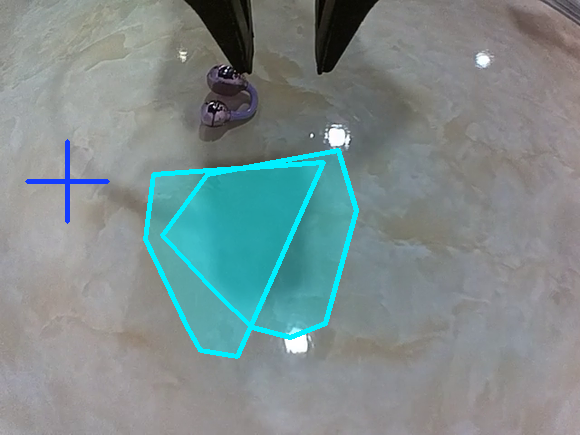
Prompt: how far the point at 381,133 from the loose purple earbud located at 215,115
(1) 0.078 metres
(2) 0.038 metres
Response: (1)

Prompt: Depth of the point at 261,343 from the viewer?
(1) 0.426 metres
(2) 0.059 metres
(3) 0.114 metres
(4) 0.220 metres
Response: (3)

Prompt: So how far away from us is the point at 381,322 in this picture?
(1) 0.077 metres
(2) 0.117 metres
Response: (2)

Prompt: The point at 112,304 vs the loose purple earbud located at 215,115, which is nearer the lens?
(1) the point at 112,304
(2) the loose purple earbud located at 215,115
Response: (1)

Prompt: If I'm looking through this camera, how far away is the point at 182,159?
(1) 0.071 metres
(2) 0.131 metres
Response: (2)

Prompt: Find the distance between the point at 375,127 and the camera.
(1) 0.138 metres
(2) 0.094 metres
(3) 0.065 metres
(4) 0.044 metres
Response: (1)

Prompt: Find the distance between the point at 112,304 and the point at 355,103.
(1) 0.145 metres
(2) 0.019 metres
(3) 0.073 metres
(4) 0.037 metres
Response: (1)

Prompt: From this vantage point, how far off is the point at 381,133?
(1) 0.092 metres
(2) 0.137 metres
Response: (2)

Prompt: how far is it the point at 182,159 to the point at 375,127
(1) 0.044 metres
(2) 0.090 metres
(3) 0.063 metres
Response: (2)

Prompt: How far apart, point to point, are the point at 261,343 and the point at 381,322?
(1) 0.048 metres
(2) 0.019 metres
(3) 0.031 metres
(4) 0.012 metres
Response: (1)

